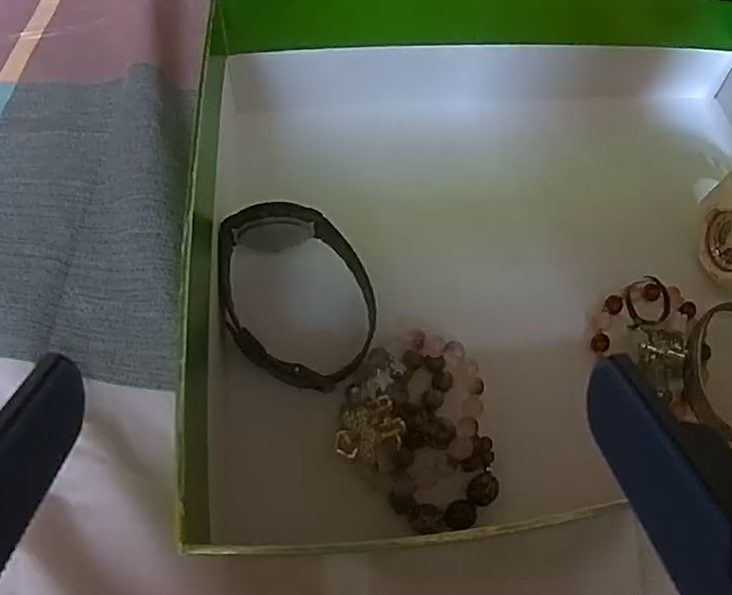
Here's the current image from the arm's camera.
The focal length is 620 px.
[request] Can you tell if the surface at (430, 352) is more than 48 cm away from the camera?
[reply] no
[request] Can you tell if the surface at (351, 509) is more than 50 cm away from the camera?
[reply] no
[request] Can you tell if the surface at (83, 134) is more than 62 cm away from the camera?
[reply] no
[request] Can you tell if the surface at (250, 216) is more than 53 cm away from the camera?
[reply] no
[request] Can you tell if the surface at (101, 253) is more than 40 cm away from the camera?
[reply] no
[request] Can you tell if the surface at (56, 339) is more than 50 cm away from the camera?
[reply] no
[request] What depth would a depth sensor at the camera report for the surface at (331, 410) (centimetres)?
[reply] 22.7
